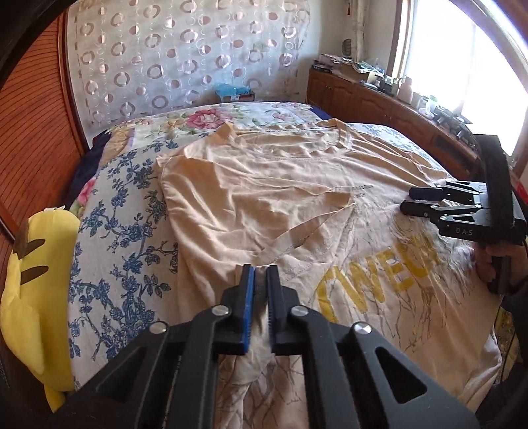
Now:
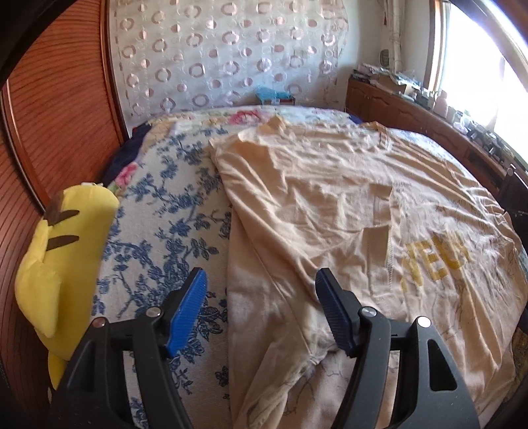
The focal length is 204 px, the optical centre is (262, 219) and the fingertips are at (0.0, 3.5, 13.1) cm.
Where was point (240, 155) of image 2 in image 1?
[185, 175]
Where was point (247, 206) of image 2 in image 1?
[188, 238]
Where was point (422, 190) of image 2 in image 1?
[385, 192]
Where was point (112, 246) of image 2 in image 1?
[74, 286]
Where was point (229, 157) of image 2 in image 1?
[174, 178]
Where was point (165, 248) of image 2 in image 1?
[121, 287]
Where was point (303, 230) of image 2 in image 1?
[252, 257]
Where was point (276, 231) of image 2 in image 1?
[220, 262]
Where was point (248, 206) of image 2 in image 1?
[189, 237]
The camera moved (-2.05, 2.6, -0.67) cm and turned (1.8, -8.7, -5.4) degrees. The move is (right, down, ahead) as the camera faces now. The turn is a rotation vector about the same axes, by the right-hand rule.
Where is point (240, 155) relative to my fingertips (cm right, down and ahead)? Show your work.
In image 1: (185, 175)
Lens distortion: small
Without the rotation = (185, 175) rotated by (-1.8, 8.7, 5.4) degrees = (223, 178)
Disparity in y = 178 - 155 = 23 px
Pixels from centre = 178 - 219 = -41 px
Depth = (focal length · move down - pixels from centre · move ahead) / disparity = (204 · 2.6 - (-41) · (-0.67)) / 23 = (530.4 - 27.47) / 23 = 502.93 / 23 = 21.9 cm
Right of the camera ≈ -2.5 cm
Down from the camera ≈ -7.1 cm
Offset = (right, down, depth) - fingertips = (-2.5, -7.1, 21.9) - (0.0, 3.5, 13.1) = (-2.5, -10.6, 8.8) cm
If I closed now, would that point be between the fingertips? no
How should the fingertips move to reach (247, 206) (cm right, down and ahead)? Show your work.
In image 1: (188, 238)
Lens distortion: small
Without the rotation = (188, 238) rotated by (-1.8, 8.7, 5.4) degrees = (220, 238)
Disparity in y = 238 - 206 = 32 px
Pixels from centre = 238 - 219 = 19 px
Depth = (focal length · move down - pixels from centre · move ahead) / disparity = (204 · 2.6 - 19 · (-0.67)) / 32 = (530.4 - (-12.73)) / 32 = 543.13 / 32 = 17.0 cm
Right of the camera = (x - centre x) · depth / focal length = (247 - 262) · 17.0 / 204 = -1.2 cm
Down from the camera = (y - centre y) · depth / focal length = (206 - 219) · 17.0 / 204 = -1.1 cm
Offset = (right, down, depth) - fingertips = (-1.2, -1.1, 17.0) - (0.0, 3.5, 13.1) = (-1.2, -4.6, 3.9) cm
If I closed now, would that point be between the fingertips? no
